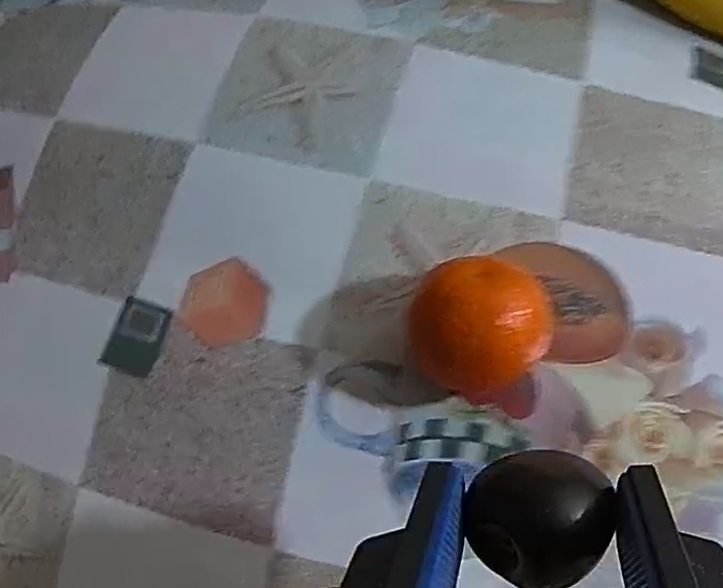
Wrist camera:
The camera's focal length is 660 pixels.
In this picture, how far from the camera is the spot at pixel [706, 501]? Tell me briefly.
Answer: Estimated at 6.9 inches.
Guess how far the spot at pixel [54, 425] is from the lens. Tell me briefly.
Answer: Its depth is about 7.9 inches.
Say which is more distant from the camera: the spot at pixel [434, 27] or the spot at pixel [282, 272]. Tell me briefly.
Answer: The spot at pixel [434, 27], it's more distant.
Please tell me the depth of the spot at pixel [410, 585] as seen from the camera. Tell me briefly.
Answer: It's about 3.4 inches away.
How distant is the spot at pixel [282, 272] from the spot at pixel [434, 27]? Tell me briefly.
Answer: I'd say 4.6 inches.
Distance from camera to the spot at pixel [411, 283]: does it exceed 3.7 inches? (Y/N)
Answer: Y
